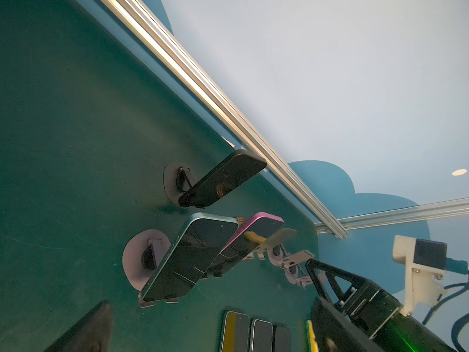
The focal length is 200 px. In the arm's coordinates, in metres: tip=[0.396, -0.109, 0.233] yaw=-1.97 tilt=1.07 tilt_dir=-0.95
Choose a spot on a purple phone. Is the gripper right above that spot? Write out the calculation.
Purple phone: at (263, 223)
Where the gripper would land: (85, 292)
Offset right in the image ~ 0.151 m
Offset up in the image ~ 0.075 m
Image right, in the arm's axes = (cos(yaw), sin(yaw)) = (cos(-1.97), sin(-1.97)) = (-0.389, -0.921)
Image up, in the arm's axes = (-sin(yaw), cos(yaw)) = (0.921, -0.389)
Move = offset right * image right + offset up * image up = 0.151 * (-0.389, -0.921) + 0.075 * (0.921, -0.389) = (0.010, -0.168) m
Target = tip + move = (0.396, -0.109) + (0.010, -0.168) = (0.406, -0.277) m
Distance to move = sqrt(0.010**2 + (-0.168)**2) = 0.168 m
Lined up (within 0.02 m)? 0.168 >= 0.02, so no
